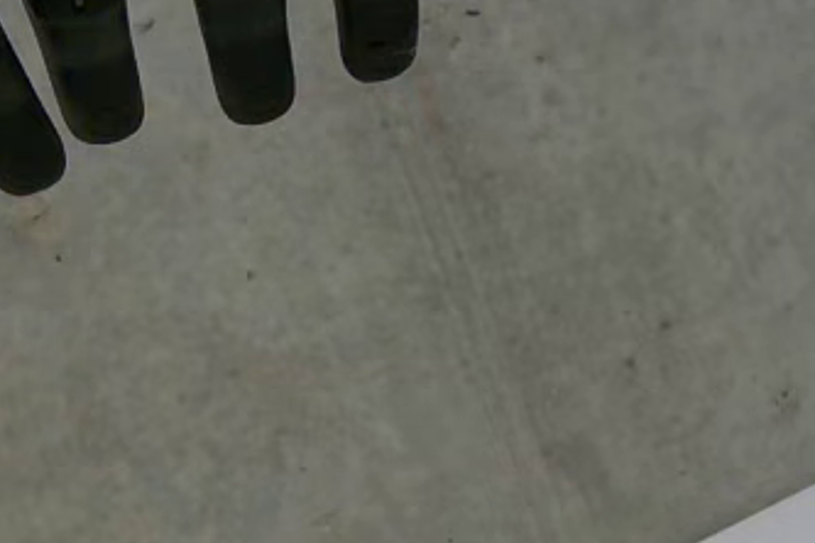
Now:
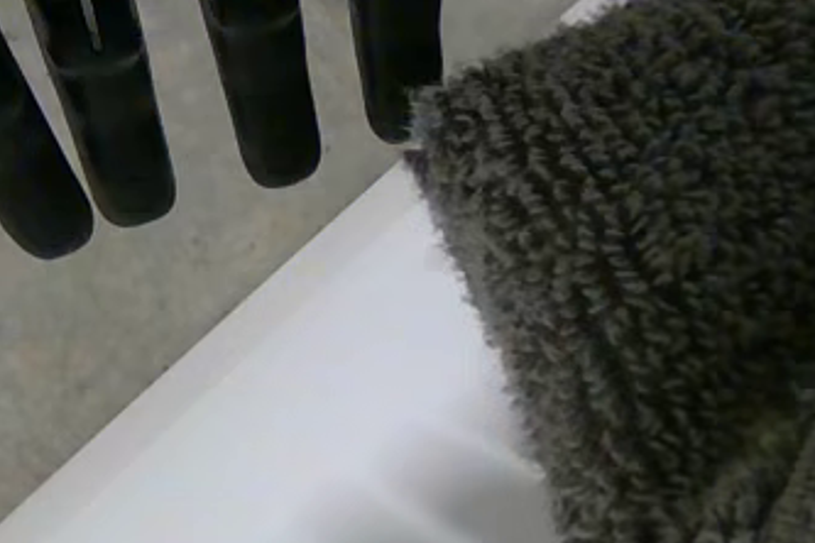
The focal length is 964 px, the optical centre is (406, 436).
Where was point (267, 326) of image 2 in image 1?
out of view
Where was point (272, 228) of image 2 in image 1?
out of view
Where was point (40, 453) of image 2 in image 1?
out of view
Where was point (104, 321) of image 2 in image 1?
out of view
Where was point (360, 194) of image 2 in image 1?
out of view
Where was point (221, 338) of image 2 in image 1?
out of view
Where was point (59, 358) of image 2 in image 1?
out of view
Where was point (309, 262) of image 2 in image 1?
out of view
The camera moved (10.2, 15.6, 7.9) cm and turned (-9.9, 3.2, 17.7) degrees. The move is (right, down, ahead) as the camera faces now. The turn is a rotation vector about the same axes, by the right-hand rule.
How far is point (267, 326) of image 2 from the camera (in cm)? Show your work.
Match in image 1: out of view, so can't triangulate
Estimated depth ~ 51.4 cm
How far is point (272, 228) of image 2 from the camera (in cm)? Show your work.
Match in image 1: out of view, so can't triangulate
Estimated depth ~ 64.3 cm
